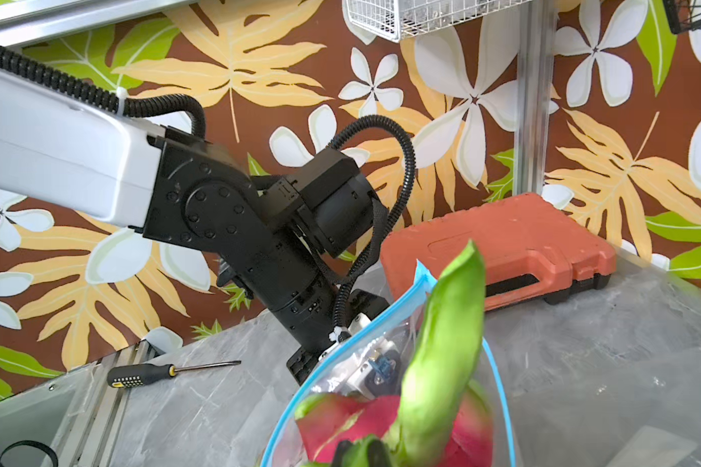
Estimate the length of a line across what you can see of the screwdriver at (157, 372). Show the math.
Actual size ≈ 19.0 cm
Edge pixels: (107, 379), (240, 363)
Apparent size = √((240 - 107)² + (379 - 363)²) = 134 px
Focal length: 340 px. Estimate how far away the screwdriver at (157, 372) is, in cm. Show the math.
Depth = focal length · actual size / apparent size = 340 · 19.0 / 134 = 48.2 cm
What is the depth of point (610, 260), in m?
0.41
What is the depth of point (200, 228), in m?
0.23
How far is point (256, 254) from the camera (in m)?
0.25
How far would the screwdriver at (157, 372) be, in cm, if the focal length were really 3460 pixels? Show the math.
Depth = focal length · actual size / apparent size = 3460 · 19.0 / 134 = 490.6 cm
